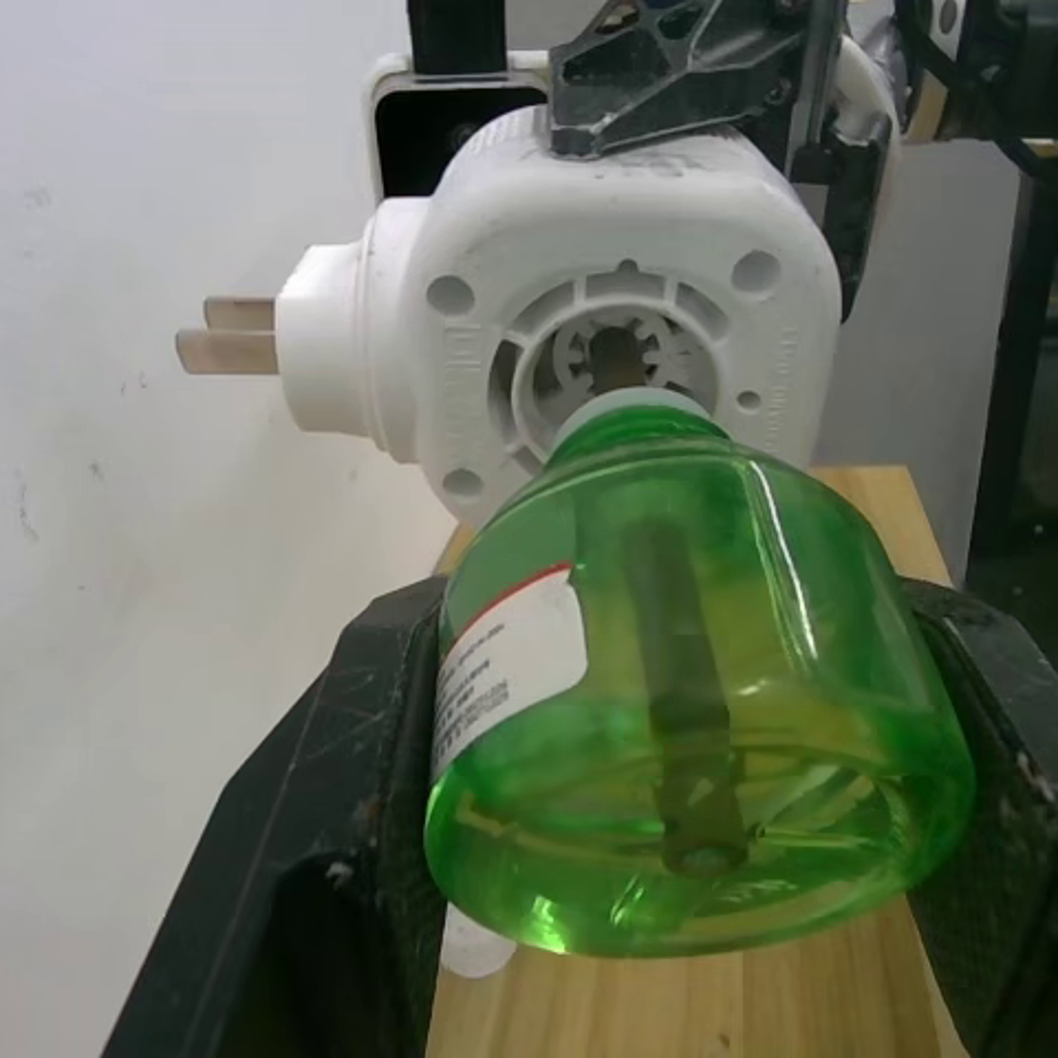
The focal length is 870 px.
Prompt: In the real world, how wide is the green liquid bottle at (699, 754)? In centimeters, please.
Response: Approx. 3.9 centimeters.

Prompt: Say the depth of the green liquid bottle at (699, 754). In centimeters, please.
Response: Approx. 5.9 centimeters.

